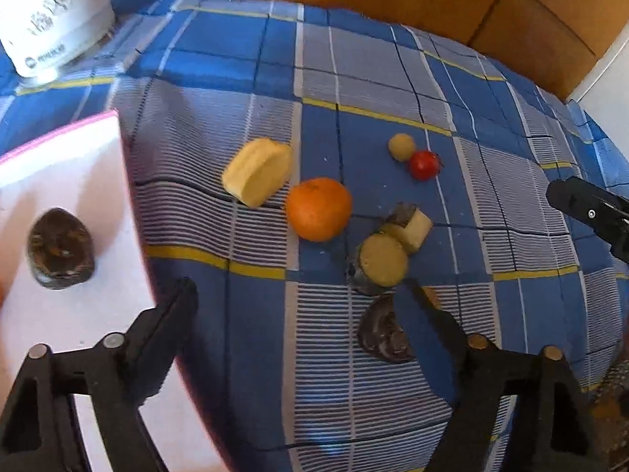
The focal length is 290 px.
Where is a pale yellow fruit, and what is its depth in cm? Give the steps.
Position in the image: (259, 169)
Opposite edges: (236, 197), (282, 143)
Apparent size = √((282 − 236)² + (197 − 143)²) = 71 px
Physical size ≈ 4.6 cm
Distance = focal length × physical size ÷ apparent size = 290 × 4.6 ÷ 71 = 18.8 cm
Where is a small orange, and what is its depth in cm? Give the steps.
Position in the image: (317, 205)
Opposite edges: (287, 217), (351, 201)
Apparent size = √((351 − 287)² + (217 − 201)²) = 66 px
Physical size ≈ 4.1 cm
Distance = focal length × physical size ÷ apparent size = 290 × 4.1 ÷ 66 = 18.0 cm
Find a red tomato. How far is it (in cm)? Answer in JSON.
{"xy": [423, 162], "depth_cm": 22.9}
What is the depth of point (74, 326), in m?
0.133
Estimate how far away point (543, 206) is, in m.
0.265
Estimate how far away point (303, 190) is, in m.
0.179
